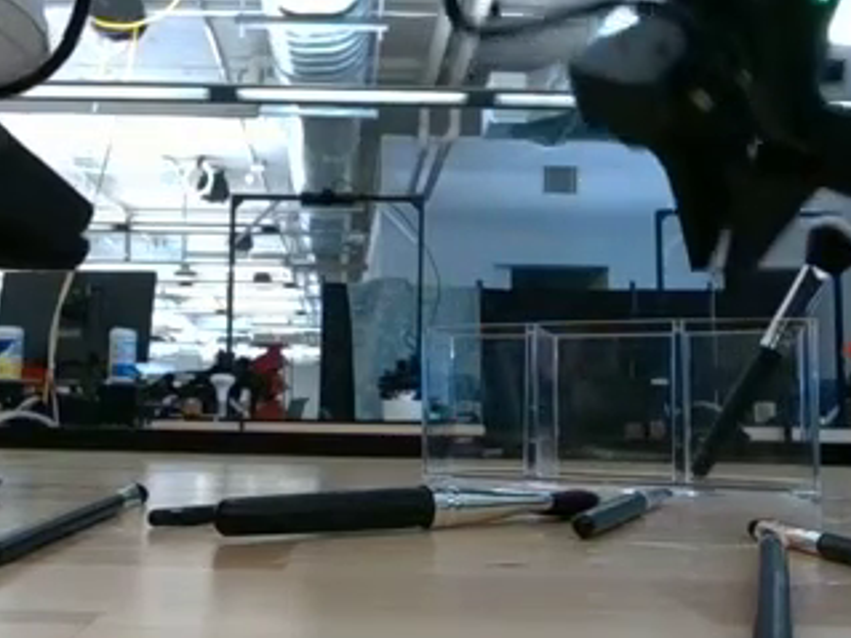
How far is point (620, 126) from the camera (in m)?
0.340
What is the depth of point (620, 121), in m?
0.338
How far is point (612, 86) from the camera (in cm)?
33.0
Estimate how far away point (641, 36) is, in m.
0.345
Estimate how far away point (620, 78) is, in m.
0.327
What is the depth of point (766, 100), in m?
0.341
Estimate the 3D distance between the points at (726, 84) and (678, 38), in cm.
3.6
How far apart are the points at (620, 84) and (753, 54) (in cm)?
4.5
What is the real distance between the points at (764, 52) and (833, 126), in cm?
3.9
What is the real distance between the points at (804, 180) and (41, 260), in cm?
29.3
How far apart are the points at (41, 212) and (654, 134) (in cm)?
22.4
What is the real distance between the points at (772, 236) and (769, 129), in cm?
5.6
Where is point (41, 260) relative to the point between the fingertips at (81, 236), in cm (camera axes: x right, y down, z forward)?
-1.5, 0.8, 0.4
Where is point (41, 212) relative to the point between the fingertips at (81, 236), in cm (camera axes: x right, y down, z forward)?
-0.7, -0.5, -2.0
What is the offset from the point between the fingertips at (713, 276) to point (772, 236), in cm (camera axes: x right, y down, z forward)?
1.5, -1.7, -2.7
